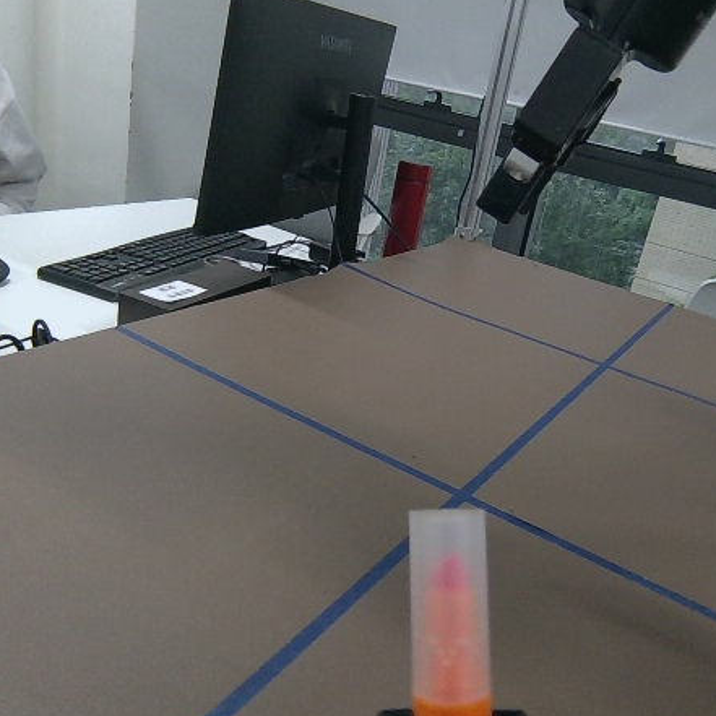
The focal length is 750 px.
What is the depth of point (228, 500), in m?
0.53
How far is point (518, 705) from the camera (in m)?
0.41
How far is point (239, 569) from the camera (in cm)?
46.3
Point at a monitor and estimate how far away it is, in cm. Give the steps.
Pixel: (299, 56)
Edge pixels: (275, 221), (315, 2)
Span in the image = sqrt((315 - 275)^2 + (221 - 2)^2) = 223 px
True span ≈ 31.1 cm
Depth = focal length * true span / span in the image = 750 * 31.1 / 223 = 104.6 cm
